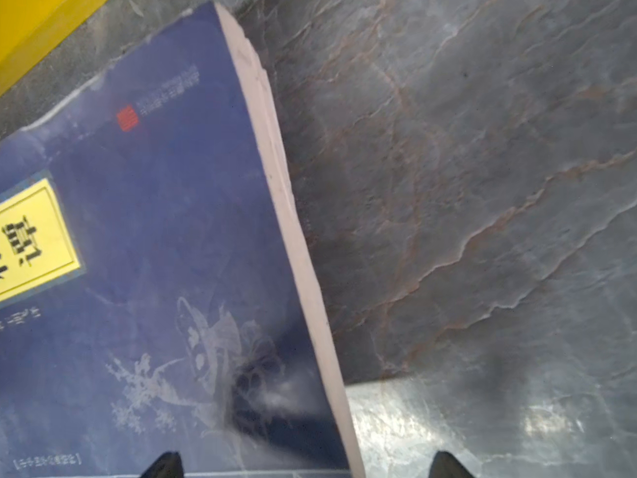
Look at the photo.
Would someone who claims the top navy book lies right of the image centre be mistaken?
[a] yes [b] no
a
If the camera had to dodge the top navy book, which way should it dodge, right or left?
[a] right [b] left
a
